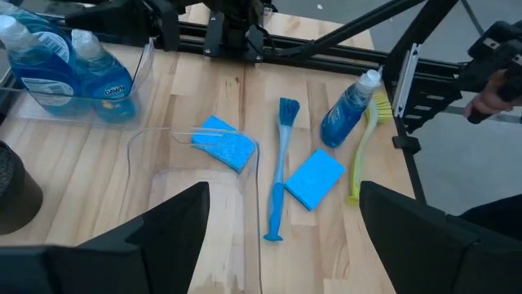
Must the jaws be moved left so they line up with the small bin at (169, 162)? Write 1 for yes and 0 for no. -> 1
Does the blue sponge at (316, 175) appear on the right-hand side relative to the gripper? Write 1 for yes and 0 for no. -> 1
My fingers vs the bottle at (341, 118): how far apart, left to right? Measure in centimetres. -> My estimate is 12.2 cm right.
Tell me how much farther the gripper must advance to line up with the small bin at (169, 162). Measure in centimetres. -> 30.9 cm in the pointing direction.
Going 50 cm along the direction the fingers point: short of the bottle at (341, 118) still? Write 1 for yes and 0 for no. -> 0
